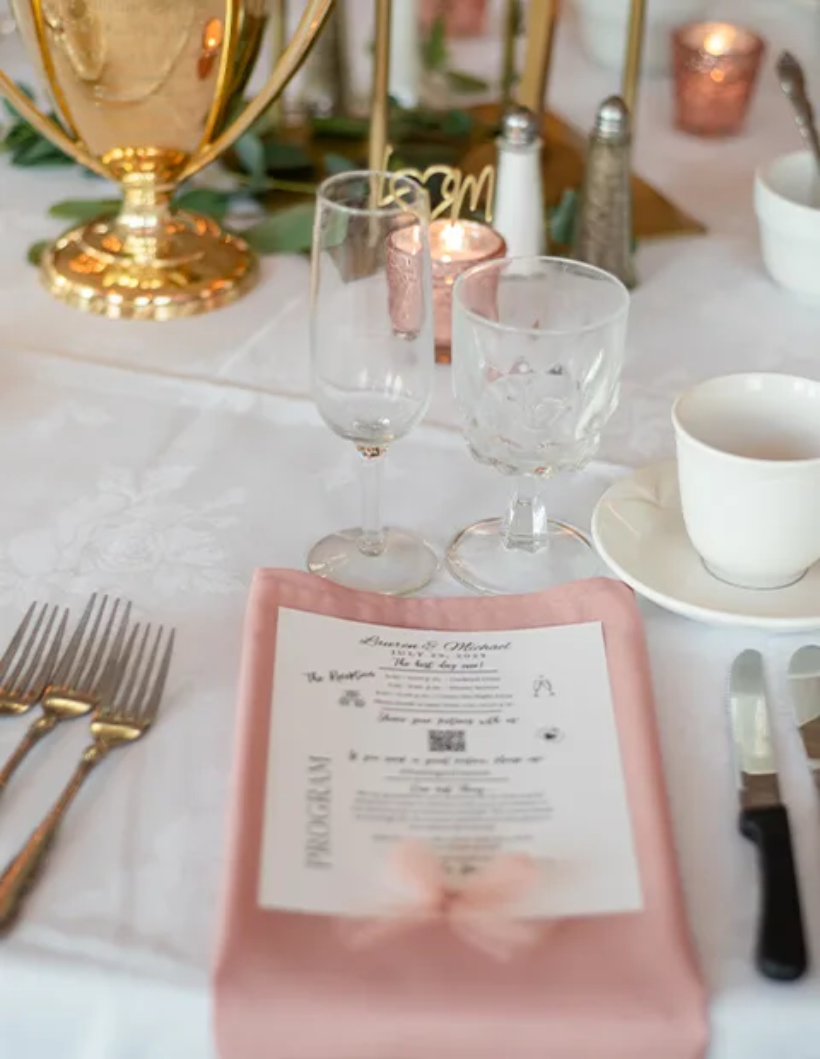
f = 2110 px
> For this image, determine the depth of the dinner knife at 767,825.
75.2 cm
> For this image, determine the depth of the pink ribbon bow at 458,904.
71.5 cm
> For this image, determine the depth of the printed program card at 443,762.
77.5 cm
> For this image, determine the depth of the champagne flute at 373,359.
88.9 cm
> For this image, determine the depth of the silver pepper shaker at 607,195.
115.1 cm
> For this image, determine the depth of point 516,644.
83.5 cm
